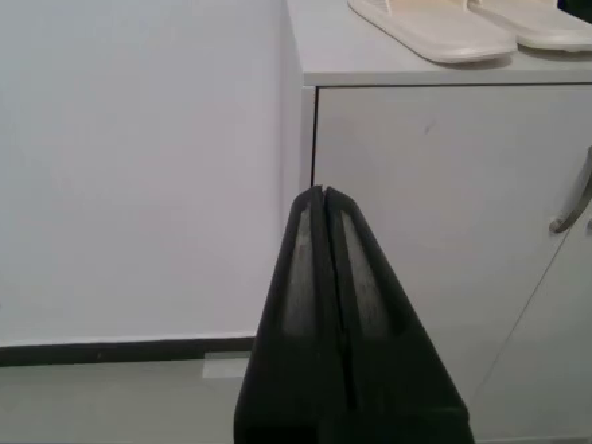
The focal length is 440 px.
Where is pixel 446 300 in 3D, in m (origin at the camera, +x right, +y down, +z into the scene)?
(0.179, 0.095, 0.526)

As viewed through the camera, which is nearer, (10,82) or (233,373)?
(10,82)

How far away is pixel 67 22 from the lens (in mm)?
572

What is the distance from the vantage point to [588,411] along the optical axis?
76.6cm

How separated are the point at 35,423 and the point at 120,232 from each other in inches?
19.36

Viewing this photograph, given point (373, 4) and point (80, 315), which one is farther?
point (80, 315)

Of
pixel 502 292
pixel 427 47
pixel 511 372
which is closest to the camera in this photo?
pixel 427 47

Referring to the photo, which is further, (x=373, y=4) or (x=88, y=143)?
(x=88, y=143)

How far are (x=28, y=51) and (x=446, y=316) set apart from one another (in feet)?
2.16

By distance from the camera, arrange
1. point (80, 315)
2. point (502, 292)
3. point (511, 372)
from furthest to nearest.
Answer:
point (80, 315) > point (511, 372) > point (502, 292)

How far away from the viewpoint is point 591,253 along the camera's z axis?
0.49 meters

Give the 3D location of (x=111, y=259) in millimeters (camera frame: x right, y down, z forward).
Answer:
(-357, 71, 827)

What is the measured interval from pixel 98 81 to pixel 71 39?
6.3cm

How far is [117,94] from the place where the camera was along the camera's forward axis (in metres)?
0.64

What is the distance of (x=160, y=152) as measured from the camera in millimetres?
700

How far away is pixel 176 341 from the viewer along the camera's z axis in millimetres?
990

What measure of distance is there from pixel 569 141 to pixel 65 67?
2.068 ft

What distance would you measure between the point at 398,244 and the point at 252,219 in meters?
0.39

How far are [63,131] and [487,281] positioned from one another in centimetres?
63.6

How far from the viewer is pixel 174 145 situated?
2.280ft

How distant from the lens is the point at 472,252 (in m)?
0.48

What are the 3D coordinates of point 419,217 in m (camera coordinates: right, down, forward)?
(0.122, -0.005, 0.438)

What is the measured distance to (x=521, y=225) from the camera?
45.9cm
